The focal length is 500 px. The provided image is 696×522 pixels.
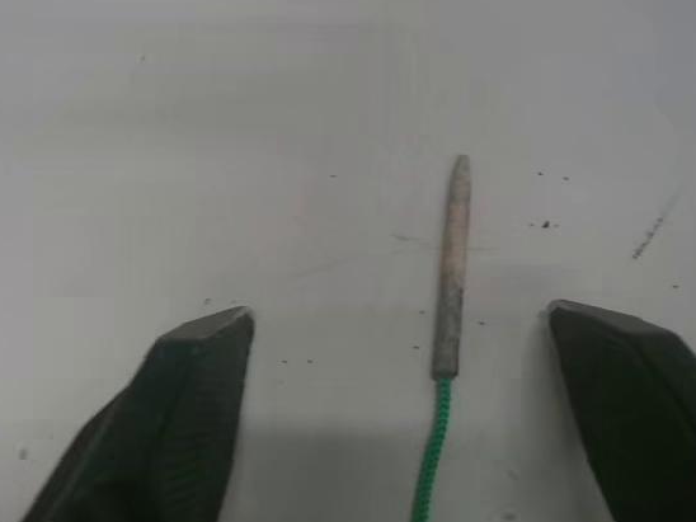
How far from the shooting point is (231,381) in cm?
8.2

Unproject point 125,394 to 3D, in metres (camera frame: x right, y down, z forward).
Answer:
(-0.030, 0.018, 0.066)

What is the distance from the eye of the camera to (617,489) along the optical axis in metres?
0.07

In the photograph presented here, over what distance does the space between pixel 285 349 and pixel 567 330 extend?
5.4 cm

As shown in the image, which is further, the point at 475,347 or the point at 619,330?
the point at 475,347

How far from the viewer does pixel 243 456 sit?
9.2 centimetres

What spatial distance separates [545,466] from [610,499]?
16 millimetres

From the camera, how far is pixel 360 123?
12.6cm

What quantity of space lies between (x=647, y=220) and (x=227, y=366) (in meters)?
0.10

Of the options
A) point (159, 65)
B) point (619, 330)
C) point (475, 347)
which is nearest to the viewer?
point (619, 330)

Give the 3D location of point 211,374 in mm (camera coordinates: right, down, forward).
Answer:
(-21, 17, 75)

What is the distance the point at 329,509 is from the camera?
87 millimetres

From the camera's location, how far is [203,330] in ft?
0.26

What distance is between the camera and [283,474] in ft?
0.29

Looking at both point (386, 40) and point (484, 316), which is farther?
point (386, 40)

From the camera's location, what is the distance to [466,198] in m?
0.11

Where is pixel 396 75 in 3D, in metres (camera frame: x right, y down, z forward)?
(0.013, -0.049, 0.134)

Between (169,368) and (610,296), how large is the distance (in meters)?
0.09

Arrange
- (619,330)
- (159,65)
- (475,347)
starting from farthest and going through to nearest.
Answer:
1. (159,65)
2. (475,347)
3. (619,330)

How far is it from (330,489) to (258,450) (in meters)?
0.01

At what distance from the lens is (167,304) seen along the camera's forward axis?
10.6 cm
